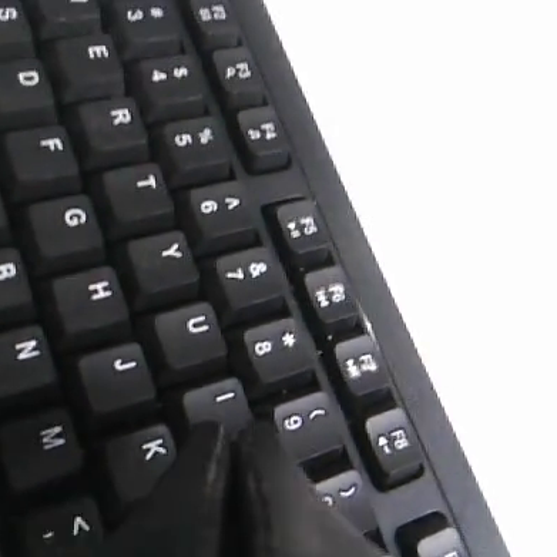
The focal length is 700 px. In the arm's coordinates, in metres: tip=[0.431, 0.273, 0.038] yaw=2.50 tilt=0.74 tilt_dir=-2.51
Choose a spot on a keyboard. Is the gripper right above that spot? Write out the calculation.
Keyboard: pixel (69, 241)
Spot straight below the gripper: (188, 520)
Error right in the picture ≈ -0.030 m
Error up in the picture ≈ 0.061 m
Picture right, in the arm's axes = (cos(yaw), sin(yaw)) = (cos(2.50), sin(2.50)) = (-0.801, 0.598)
Picture up, in the arm's axes = (-sin(yaw), cos(yaw)) = (-0.598, -0.801)
Move = error right × picture right + error up × picture up = -0.030 × (-0.801, 0.598) + 0.061 × (-0.598, -0.801) = (-0.012, -0.067) m
Target = tip + move = (0.431, 0.273) + (-0.012, -0.067) = (0.419, 0.206) m
Length of the move = √((-0.012)² + (-0.067)²) = 0.068 m
Lined up (within 0.02 m)? 0.068 ≥ 0.02, so no
